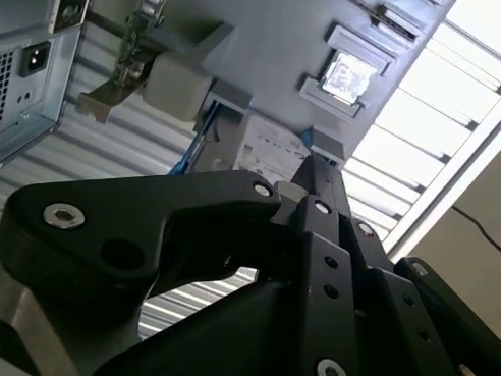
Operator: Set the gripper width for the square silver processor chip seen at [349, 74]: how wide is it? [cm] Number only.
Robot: 3.6
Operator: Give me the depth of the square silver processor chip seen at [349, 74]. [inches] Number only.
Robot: 13.0
